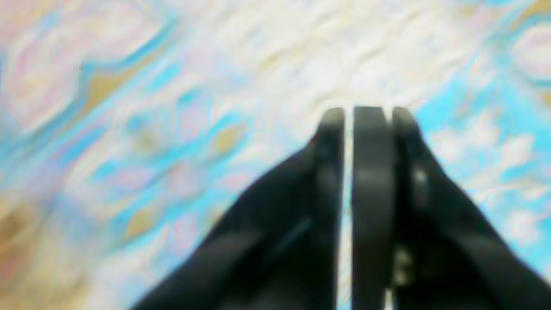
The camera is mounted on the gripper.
Operator: Estimate the camera's range to the spot at (329, 6).
Robot: 230 mm
Operator: Please verify whether the lens is less than 100 mm from the spot at (322, 102).
Robot: No
Operator: How far is the spot at (524, 74) to the spot at (322, 102)?
Robot: 96 mm
